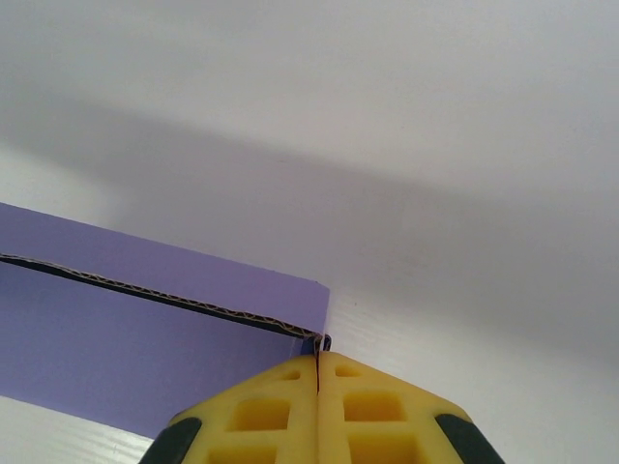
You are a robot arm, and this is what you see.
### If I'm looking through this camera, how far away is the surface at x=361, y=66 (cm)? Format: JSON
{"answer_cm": 24.5}

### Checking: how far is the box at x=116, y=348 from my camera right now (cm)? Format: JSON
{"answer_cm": 20.7}

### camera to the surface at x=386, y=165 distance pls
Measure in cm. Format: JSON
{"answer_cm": 23.1}

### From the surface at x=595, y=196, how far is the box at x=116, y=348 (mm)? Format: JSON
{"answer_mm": 291}

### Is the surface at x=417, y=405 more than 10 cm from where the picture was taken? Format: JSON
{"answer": false}

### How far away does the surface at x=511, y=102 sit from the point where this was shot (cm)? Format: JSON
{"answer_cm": 23.7}

